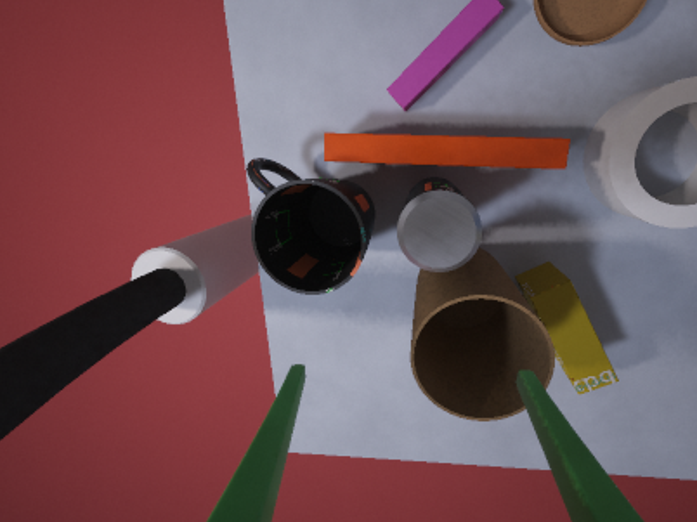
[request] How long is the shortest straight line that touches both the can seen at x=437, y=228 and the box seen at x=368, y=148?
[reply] 0.5 inches
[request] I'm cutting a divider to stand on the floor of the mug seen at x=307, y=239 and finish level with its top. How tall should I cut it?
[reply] 4.2 inches
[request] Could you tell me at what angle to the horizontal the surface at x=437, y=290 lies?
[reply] 89 deg
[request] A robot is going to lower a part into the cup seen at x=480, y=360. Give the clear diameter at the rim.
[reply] 3.4 inches
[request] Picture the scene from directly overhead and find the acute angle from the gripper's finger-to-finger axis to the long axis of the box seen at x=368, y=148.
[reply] 1 deg
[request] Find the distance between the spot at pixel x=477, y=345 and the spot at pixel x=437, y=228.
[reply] 6.4 inches
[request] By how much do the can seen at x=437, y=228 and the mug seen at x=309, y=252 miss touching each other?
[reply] 1.0 inches
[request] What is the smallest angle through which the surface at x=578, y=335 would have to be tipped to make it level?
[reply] 0 deg
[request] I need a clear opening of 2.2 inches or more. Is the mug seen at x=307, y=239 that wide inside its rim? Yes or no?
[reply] yes
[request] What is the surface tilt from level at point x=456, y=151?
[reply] 0 deg
